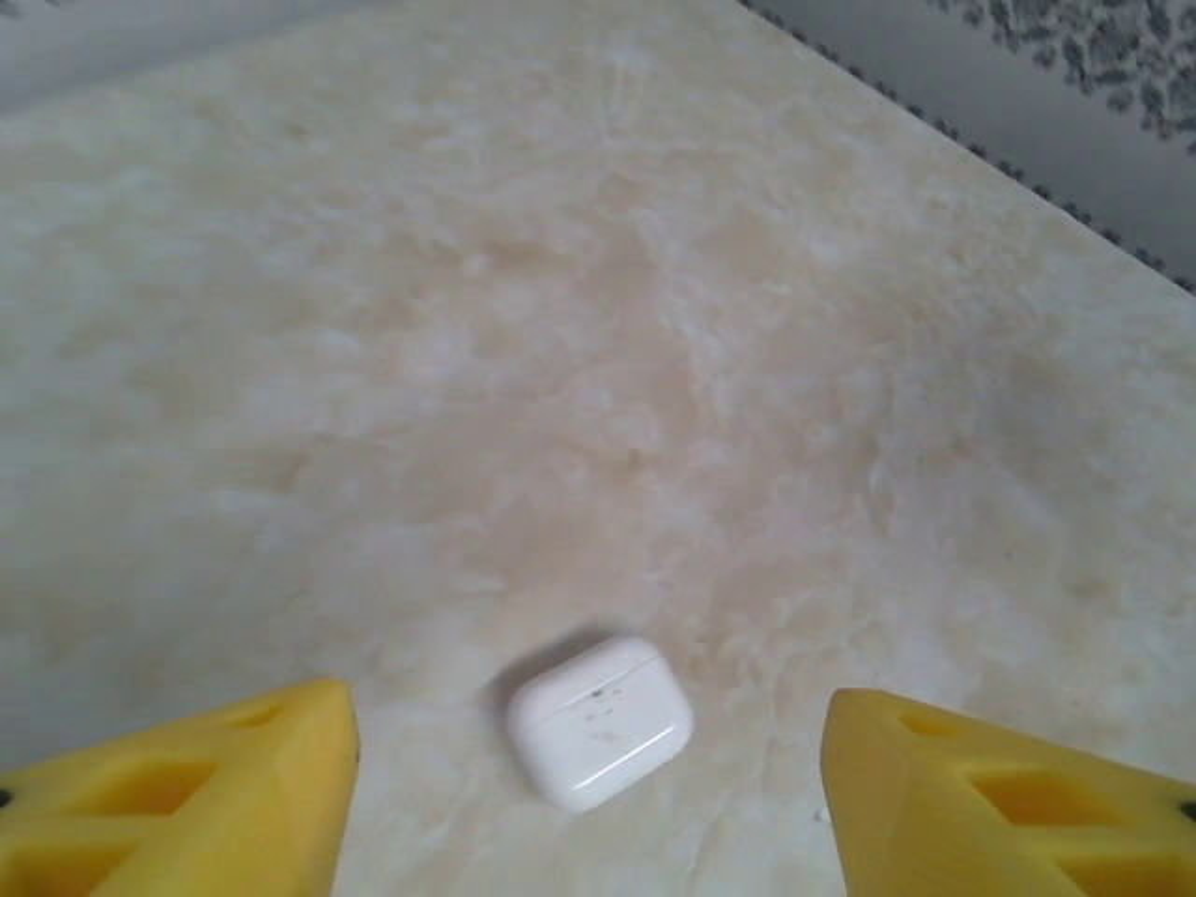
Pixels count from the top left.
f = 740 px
Question: Quick check: the white charging case wider than 9 centimeters? Reply YES or NO.
Answer: NO.

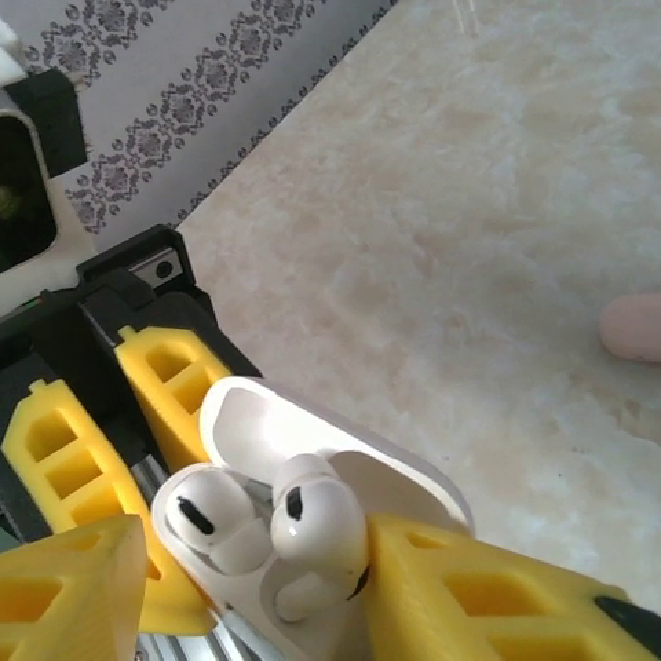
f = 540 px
Question: Quick check: the earbud at pixel (320, 522) wider than 2.5 centimeters? Reply YES or NO.
Answer: NO.

